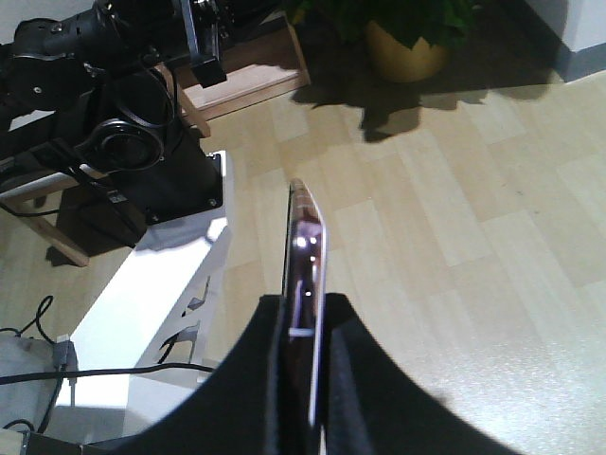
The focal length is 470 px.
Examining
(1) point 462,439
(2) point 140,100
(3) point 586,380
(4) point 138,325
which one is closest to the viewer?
(1) point 462,439

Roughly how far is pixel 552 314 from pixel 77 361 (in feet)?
3.384

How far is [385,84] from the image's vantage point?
5.496ft

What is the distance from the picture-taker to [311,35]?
6.441ft

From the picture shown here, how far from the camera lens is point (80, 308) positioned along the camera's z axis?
4.858 feet

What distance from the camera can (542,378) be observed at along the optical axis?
3.407 feet

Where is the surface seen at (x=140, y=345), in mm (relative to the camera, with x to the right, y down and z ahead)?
(-165, 136, 484)

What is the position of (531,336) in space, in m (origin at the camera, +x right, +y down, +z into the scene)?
(0.532, 0.288, 1.091)

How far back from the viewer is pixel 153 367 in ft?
1.627

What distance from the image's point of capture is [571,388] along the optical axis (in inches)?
39.93

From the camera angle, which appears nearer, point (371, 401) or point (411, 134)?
point (371, 401)

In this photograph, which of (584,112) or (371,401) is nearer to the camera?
(371,401)

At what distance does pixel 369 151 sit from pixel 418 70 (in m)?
0.328

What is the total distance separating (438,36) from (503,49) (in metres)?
0.445

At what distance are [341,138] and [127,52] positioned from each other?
1.249 meters

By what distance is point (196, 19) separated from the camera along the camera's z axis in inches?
13.58

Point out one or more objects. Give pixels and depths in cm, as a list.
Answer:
- potted plant [407,39]: 129.4 cm
- phone [305,238]: 11.2 cm

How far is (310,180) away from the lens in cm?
151.6
